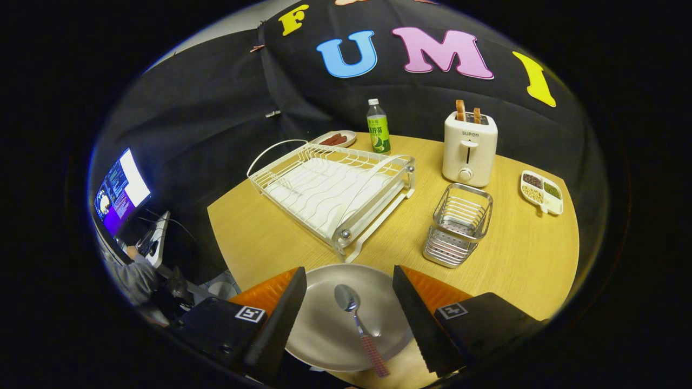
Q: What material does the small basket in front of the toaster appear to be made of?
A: Metal
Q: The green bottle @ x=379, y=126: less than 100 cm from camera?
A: Yep
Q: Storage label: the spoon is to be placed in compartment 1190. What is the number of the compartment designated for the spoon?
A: 1190
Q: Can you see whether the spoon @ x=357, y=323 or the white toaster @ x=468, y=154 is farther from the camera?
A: The white toaster
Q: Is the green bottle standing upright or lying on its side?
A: Standing upright
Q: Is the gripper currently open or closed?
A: Open
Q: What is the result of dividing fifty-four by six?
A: Nine
